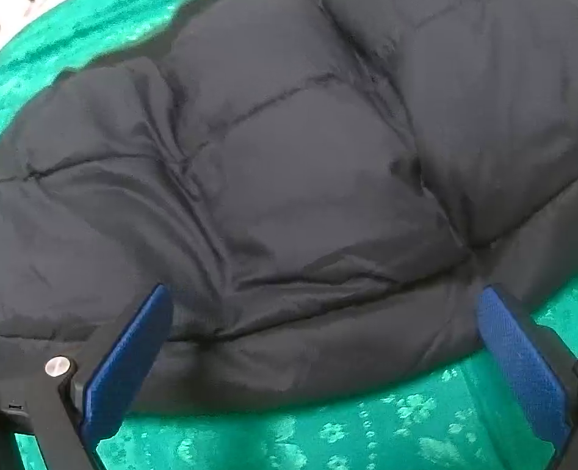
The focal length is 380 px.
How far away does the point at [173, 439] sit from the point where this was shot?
Approximately 18.1 centimeters.
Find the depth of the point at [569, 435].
About 5.0 centimeters from the camera.
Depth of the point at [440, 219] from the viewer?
Its depth is about 16.2 centimeters.
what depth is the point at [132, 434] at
It's about 18.6 centimeters away.
